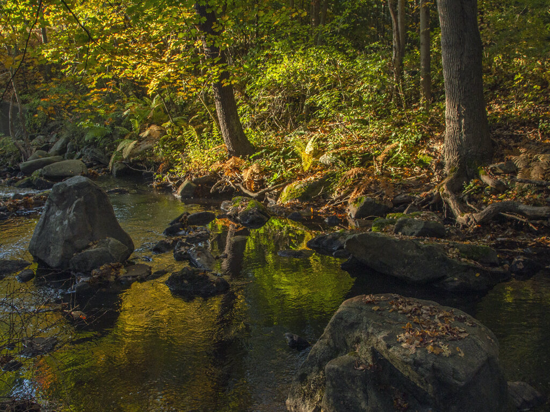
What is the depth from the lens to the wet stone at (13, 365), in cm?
450.4
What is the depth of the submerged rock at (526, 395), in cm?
373.0
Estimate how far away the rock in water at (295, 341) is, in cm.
491.8
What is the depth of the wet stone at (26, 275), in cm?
713.3
